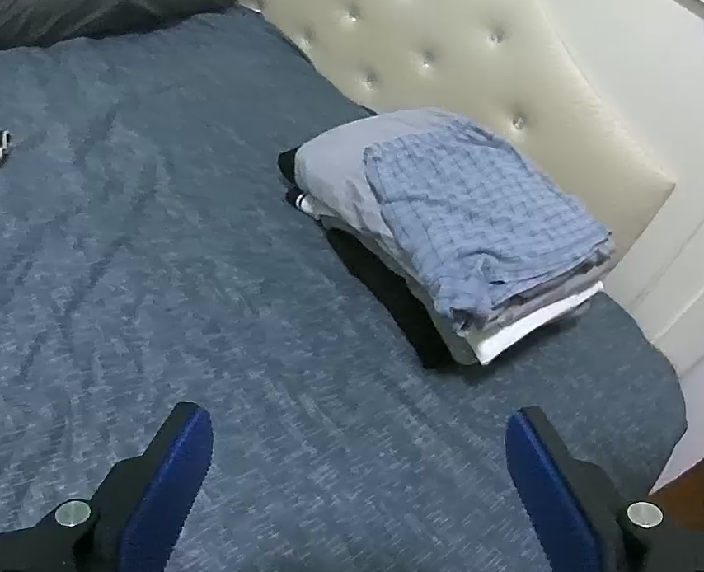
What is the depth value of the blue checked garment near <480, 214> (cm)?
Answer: 49.4
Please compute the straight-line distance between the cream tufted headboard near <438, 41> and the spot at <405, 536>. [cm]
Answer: 73.6
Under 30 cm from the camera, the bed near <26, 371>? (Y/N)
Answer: N
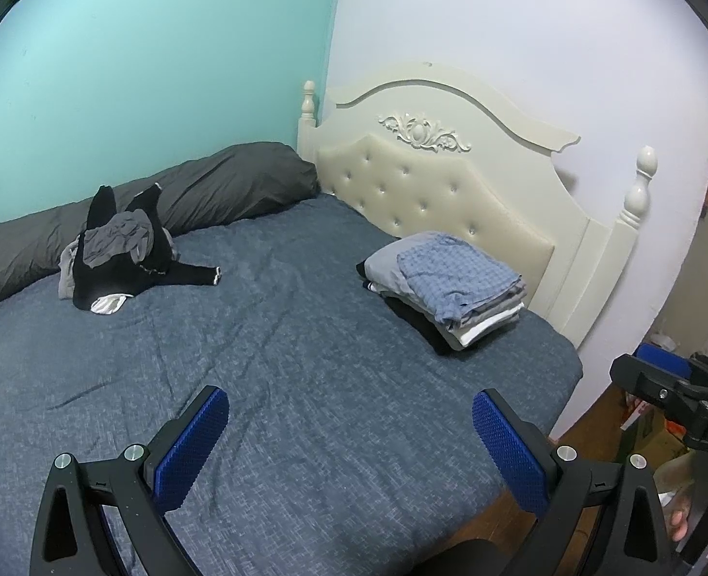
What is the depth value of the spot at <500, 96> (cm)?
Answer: 62.5
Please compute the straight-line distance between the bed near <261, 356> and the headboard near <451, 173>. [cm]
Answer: 74.7
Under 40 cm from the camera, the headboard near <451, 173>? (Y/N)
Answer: N
